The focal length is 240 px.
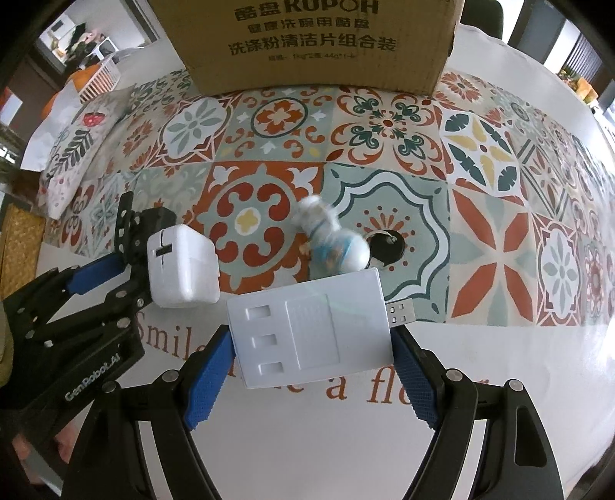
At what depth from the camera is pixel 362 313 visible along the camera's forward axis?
0.103m

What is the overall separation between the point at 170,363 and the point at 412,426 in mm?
177

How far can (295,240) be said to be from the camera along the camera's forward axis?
0.151 metres

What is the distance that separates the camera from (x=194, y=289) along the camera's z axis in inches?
4.67

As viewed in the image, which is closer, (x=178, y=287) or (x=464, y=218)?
(x=178, y=287)

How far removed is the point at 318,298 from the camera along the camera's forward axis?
0.346 ft

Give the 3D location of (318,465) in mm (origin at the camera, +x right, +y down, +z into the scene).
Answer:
(5, 139, 121)

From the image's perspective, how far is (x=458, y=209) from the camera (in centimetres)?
14.3

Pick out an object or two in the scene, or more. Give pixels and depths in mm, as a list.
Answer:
- white usb hub [307, 330]: 104 mm
- small white figurine [330, 239]: 126 mm

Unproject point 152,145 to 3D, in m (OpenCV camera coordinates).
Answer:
(-0.170, -0.127, 0.187)

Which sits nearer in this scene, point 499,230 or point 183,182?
point 499,230

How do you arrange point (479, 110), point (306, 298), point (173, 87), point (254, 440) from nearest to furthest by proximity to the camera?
1. point (306, 298)
2. point (254, 440)
3. point (479, 110)
4. point (173, 87)

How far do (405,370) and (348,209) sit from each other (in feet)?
0.340

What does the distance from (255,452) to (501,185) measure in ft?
0.927

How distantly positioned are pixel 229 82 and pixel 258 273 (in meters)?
0.187

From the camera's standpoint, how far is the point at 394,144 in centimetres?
15.7

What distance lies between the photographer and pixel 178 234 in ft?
0.368

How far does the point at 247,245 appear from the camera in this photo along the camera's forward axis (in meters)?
0.153
